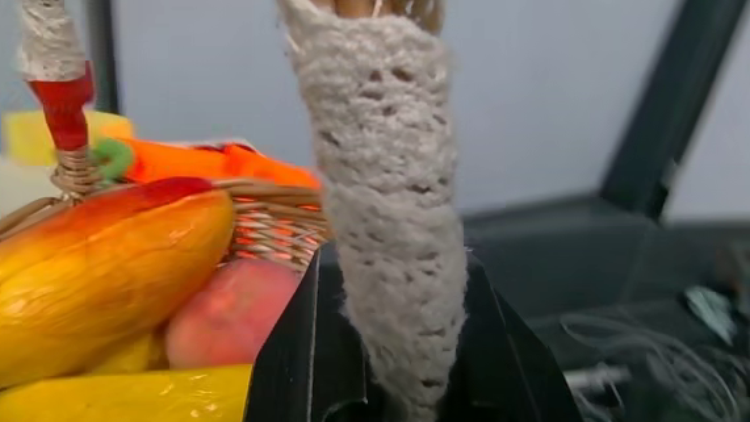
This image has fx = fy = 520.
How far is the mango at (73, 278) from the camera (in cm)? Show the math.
Real size ≈ 5.4 cm
Opposite edges: (43, 221), (112, 351)
Size in the image = √((112 - 43)² + (351 - 221)²) = 147 px
Depth = focal length · real size / size in the image = 520 · 5.4 / 147 = 19.1 cm
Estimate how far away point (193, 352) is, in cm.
19.9
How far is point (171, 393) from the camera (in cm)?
16.9
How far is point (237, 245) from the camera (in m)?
0.25
